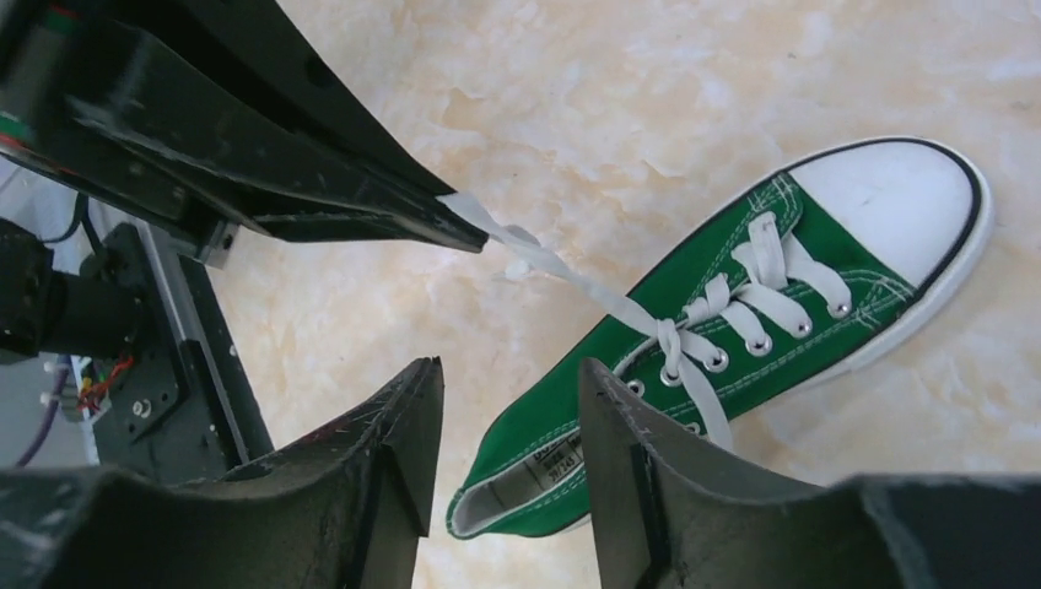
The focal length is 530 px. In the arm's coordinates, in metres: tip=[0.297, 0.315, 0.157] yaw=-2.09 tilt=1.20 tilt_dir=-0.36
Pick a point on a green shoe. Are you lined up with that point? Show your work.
Green shoe: at (797, 287)
Spot straight below the gripper: (614, 413)
Error right in the picture ~ 0.086 m
Error up in the picture ~ 0.041 m
Picture right, in the arm's axes = (cos(yaw), sin(yaw)) = (cos(-2.09), sin(-2.09)) = (-0.496, -0.868)
Picture up, in the arm's axes = (-sin(yaw), cos(yaw)) = (0.868, -0.496)
Move = error right * picture right + error up * picture up = 0.086 * (-0.496, -0.868) + 0.041 * (0.868, -0.496) = (-0.007, -0.095) m
Goal = tip + move = (0.297, 0.315) + (-0.007, -0.095) = (0.290, 0.220) m
Distance to move = sqrt((-0.007)**2 + (-0.095)**2) = 0.095 m
Lined up (within 0.02 m)? 0.095 >= 0.02, so no
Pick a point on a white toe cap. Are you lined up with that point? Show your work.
White toe cap: at (890, 187)
Spot straight below the gripper: (614, 413)
Error right in the picture ~ 0.126 m
Error up in the picture ~ 0.081 m
Picture right, in the arm's axes = (cos(yaw), sin(yaw)) = (cos(-2.09), sin(-2.09)) = (-0.496, -0.868)
Picture up, in the arm's axes = (-sin(yaw), cos(yaw)) = (0.868, -0.496)
Move = error right * picture right + error up * picture up = 0.126 * (-0.496, -0.868) + 0.081 * (0.868, -0.496) = (0.008, -0.150) m
Goal = tip + move = (0.297, 0.315) + (0.008, -0.150) = (0.305, 0.165) m
Distance to move = sqrt(0.008**2 + (-0.150)**2) = 0.150 m
Lined up (within 0.02 m)? 0.150 >= 0.02, so no
